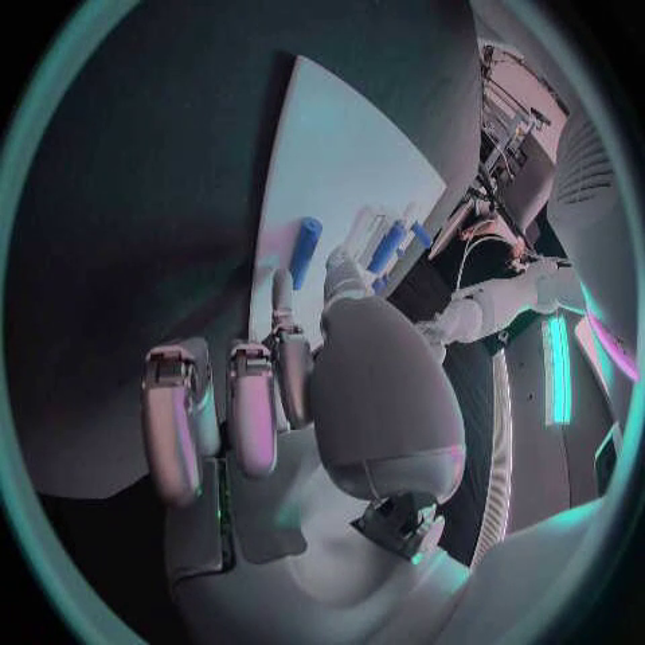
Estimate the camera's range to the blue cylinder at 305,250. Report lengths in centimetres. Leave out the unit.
12.3
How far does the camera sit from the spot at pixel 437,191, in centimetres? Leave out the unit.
26.1
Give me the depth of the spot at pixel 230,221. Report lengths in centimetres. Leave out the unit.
8.6
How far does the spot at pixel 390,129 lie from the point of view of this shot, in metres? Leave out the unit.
0.103
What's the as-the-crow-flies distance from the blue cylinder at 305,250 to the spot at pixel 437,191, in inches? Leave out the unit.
12.3
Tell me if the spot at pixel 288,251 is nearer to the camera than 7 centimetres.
Nope.
